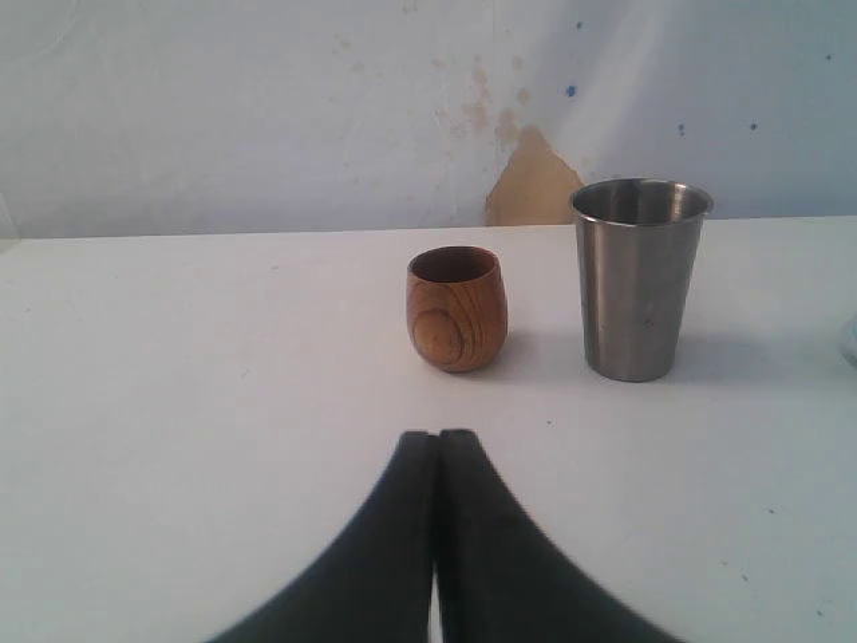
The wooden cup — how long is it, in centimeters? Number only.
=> 9.6
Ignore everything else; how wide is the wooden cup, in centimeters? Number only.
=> 6.9
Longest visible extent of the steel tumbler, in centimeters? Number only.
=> 13.6
